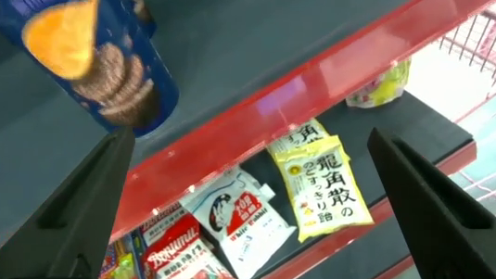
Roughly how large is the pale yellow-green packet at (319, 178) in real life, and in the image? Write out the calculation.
Physical size: about 18.2 cm
Opposite edges: (309, 143), (335, 230)
Size in pixels = sqrt((335 - 309)^2 + (230 - 143)^2) = 91 px
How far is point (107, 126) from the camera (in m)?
0.222
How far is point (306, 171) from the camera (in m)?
0.604
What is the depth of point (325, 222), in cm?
54.6
